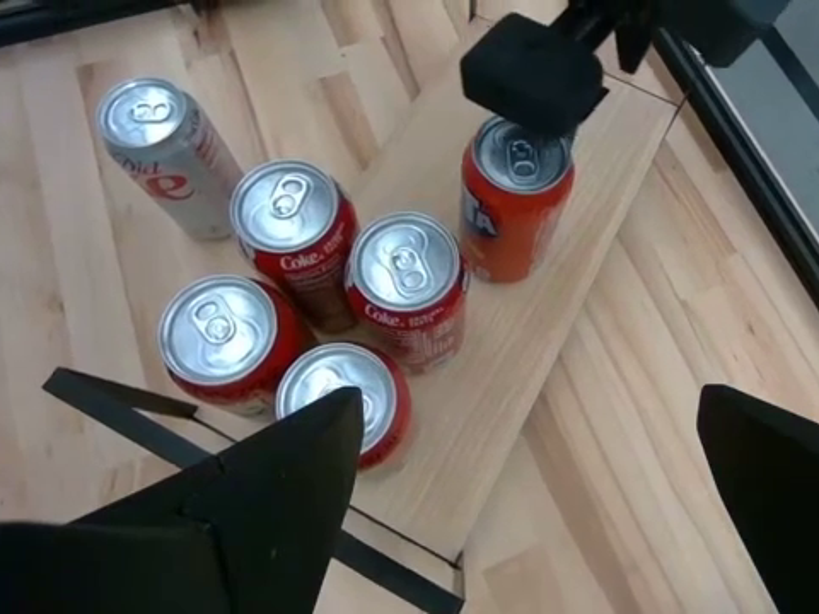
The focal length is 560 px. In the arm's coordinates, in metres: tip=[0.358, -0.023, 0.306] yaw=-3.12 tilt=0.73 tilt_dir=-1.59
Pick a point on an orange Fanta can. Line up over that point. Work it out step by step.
Orange Fanta can: at (507, 196)
Where the gripper would land: (487, 490)
Error right in the image: about 0.005 m
Error up in the image: about 0.144 m
Image right, in the arm's axes = (cos(yaw), sin(yaw)) = (cos(-3.12), sin(-3.12)) = (-1.000, -0.022)
Image up, in the arm's axes = (-sin(yaw), cos(yaw)) = (0.022, -1.000)
Move = error right * image right + error up * image up = 0.005 * (-1.000, -0.022) + 0.144 * (0.022, -1.000) = (-0.002, -0.144) m
Goal = tip + move = (0.358, -0.023) + (-0.002, -0.144) = (0.356, -0.167) m
Distance to move = sqrt((-0.002)^2 + (-0.144)^2) = 0.144 m
Lined up to begin with (within 0.02 m)? 0.144 >= 0.02, so no
